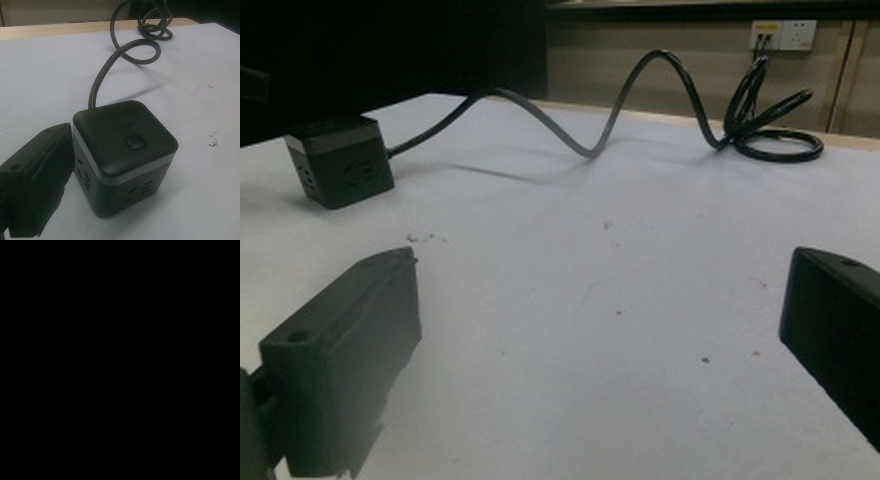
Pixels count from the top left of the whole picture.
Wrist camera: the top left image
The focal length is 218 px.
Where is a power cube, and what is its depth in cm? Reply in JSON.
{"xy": [123, 155], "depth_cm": 13.4}
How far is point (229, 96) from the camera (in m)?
0.333
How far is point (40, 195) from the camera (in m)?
0.062
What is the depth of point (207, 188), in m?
0.200
